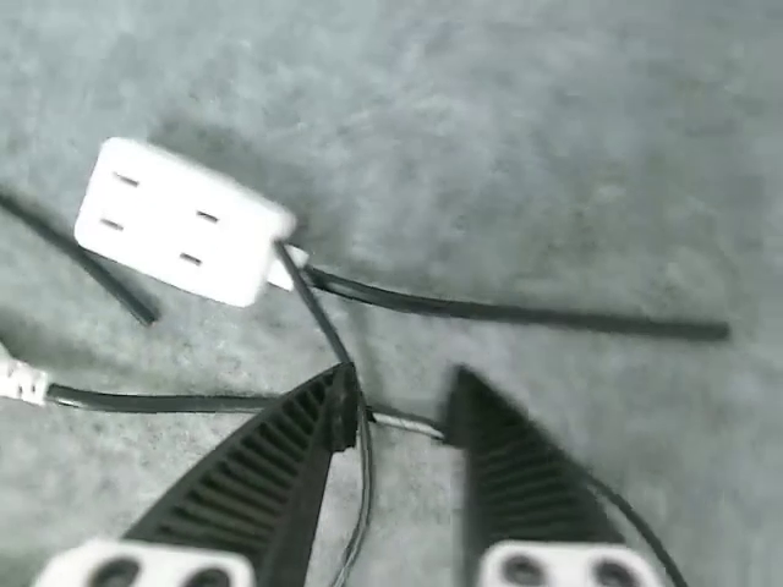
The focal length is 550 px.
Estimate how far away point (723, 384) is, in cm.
17.4
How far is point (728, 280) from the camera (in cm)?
17.1
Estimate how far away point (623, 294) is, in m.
0.17
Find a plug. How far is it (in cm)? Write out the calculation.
Position in the image: (162, 214)
Edges: (89, 183), (273, 262)
Size in pixels = √((273 − 89)² + (262 − 183)²) = 200 px
Physical size ≈ 5.3 cm
Distance from the camera = focal length × physical size / size in pixels = 550 × 5.3 / 200 = 14.6 cm
